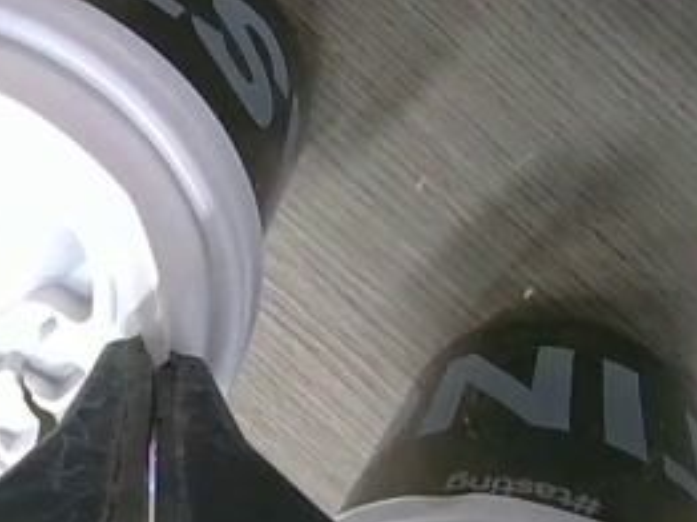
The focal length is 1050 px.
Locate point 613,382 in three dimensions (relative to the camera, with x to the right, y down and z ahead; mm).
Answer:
(49, 23, 208)

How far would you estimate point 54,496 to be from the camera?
8.7 cm

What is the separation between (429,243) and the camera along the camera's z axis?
0.244m

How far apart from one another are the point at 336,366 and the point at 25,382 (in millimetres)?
129

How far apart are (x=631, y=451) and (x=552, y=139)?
0.223 feet

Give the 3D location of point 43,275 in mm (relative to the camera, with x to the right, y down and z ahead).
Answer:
(-41, 2, 138)

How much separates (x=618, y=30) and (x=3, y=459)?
5.51 inches

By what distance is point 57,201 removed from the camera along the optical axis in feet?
0.427

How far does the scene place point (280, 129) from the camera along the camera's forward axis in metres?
0.198

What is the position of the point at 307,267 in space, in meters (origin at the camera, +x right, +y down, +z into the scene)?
(-0.011, 0.002, 0.255)

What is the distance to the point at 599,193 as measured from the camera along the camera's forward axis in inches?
8.97

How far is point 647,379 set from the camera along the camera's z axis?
21.6 cm

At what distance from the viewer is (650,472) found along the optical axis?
0.187m

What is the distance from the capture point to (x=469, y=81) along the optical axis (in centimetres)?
22.3

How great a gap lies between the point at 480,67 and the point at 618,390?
0.228 feet

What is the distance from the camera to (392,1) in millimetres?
218
